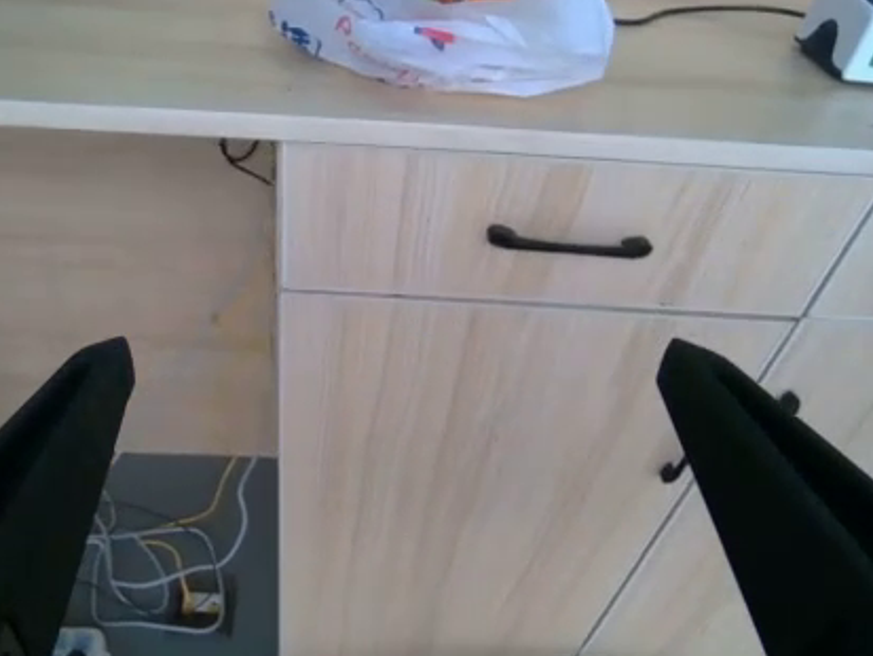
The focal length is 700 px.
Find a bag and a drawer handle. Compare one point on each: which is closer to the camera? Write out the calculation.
Bag: pixel (516, 45), depth: about 46.9 cm
Drawer handle: pixel (635, 248), depth: about 53.6 cm
Comparison: 46.9 < 53.6
Answer: bag
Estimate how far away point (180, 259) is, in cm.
108.9
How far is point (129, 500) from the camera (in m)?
1.322
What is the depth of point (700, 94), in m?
0.555
